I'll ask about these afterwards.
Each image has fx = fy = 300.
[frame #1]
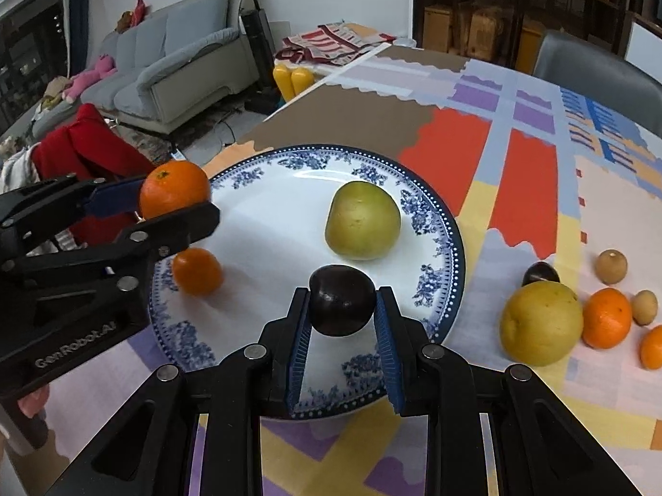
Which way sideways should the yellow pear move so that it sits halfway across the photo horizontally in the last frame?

Left.

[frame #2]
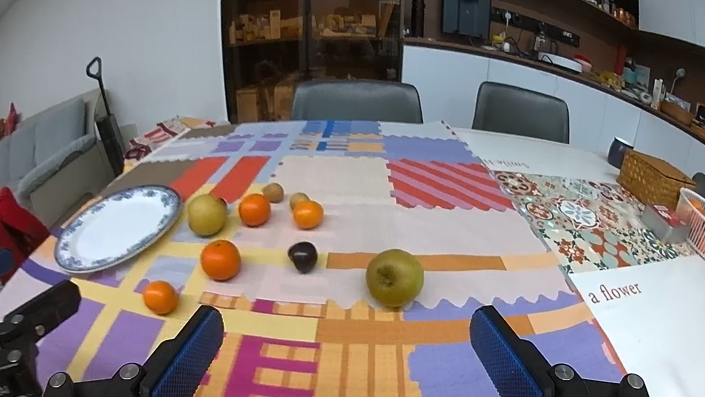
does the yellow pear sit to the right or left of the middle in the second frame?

Left.

